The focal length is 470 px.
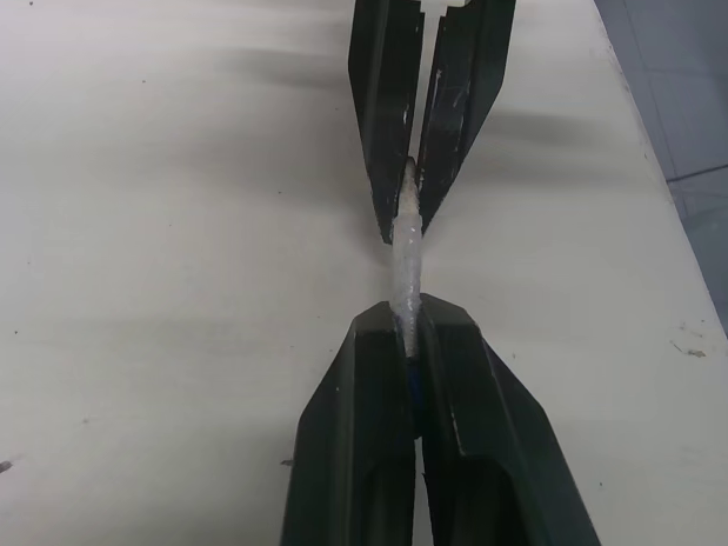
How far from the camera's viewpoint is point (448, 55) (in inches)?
4.02

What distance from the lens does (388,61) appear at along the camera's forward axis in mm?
105

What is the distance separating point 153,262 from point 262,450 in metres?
0.055

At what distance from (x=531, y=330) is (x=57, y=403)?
4.10 inches

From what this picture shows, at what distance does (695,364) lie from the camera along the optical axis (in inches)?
4.10

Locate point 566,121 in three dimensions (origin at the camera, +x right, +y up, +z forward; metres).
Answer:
(0.065, 0.049, 0.147)

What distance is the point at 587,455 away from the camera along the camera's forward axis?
0.092 meters

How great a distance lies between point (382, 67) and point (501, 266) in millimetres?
55

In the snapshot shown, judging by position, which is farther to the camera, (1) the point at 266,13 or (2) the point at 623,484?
(1) the point at 266,13

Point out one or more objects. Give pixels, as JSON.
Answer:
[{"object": "lace", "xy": [407, 258]}]

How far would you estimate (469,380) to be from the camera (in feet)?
0.220

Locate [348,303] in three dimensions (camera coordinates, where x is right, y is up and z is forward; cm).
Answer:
(-0.4, -0.7, 10.8)

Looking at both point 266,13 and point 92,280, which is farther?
point 266,13

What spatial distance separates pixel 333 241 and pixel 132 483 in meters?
0.067

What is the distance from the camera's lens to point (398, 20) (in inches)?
4.11

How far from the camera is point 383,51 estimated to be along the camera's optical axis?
105 millimetres

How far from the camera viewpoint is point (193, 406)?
3.76 inches
